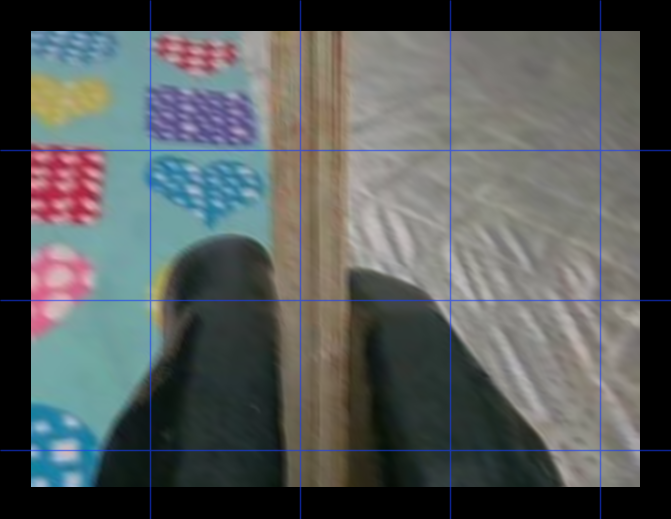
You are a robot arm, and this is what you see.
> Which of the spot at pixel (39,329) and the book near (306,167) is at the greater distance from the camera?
The spot at pixel (39,329), I'd say.
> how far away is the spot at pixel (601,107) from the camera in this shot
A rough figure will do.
It's about 1.21 m away.
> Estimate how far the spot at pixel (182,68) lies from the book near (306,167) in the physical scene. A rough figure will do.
Straight line: 0.95 m.
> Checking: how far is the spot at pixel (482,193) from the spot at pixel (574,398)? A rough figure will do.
Estimated: 0.32 m.
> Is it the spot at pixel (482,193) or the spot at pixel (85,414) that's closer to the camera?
The spot at pixel (85,414), I think.
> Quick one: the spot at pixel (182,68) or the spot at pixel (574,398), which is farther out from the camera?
The more distant is the spot at pixel (182,68).
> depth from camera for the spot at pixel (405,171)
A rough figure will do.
0.90 m from the camera.
